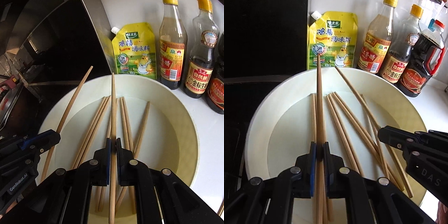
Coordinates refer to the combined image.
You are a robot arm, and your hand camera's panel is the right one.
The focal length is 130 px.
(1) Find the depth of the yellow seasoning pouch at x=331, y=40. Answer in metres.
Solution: The yellow seasoning pouch at x=331, y=40 sits about 0.294 m away.
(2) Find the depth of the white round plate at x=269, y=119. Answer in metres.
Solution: The white round plate at x=269, y=119 sits about 0.184 m away.
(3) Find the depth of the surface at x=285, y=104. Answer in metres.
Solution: The surface at x=285, y=104 sits about 0.214 m away.
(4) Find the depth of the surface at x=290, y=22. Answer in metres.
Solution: The surface at x=290, y=22 sits about 0.193 m away.
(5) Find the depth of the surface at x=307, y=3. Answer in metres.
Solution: The surface at x=307, y=3 sits about 0.168 m away.
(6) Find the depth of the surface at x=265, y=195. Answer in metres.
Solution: The surface at x=265, y=195 sits about 0.057 m away.
